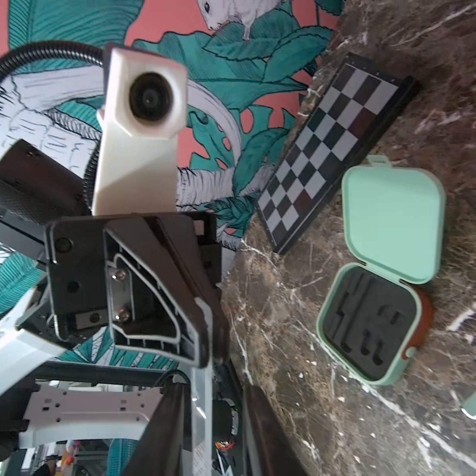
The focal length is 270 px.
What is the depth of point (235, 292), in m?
0.61
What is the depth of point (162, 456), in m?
0.06
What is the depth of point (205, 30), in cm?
51.5
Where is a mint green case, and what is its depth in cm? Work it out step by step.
Location: (394, 200)
Edge pixels: (362, 381), (401, 168)
Size in pixels = √((401 − 362)² + (381 − 168)²) = 217 px
Actual size ≈ 21.2 cm
Distance = focal length × actual size / size in pixels = 270 × 21.2 / 217 = 26.4 cm
